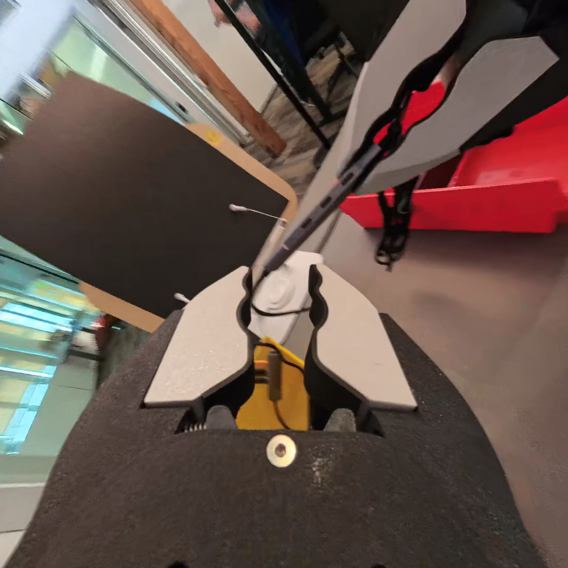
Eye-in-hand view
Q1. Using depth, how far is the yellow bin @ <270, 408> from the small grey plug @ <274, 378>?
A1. I'd say 3.4 inches.

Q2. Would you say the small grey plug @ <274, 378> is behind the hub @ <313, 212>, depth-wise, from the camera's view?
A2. yes

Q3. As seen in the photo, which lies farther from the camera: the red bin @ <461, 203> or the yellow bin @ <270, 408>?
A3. The yellow bin.

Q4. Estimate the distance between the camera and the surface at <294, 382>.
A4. That's 16.5 inches.

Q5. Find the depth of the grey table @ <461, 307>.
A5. It's roughly 11.9 inches from the lens.

